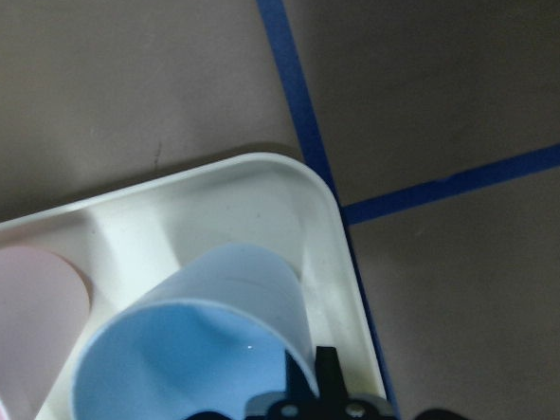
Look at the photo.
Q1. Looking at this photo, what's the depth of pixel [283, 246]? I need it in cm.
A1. 21.0 cm.

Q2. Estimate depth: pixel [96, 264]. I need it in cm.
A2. 21.9 cm.

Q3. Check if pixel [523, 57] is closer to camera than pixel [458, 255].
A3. Yep.

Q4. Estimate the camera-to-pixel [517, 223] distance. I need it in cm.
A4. 20.6 cm.

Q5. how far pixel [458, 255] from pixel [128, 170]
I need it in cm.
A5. 16.3 cm.

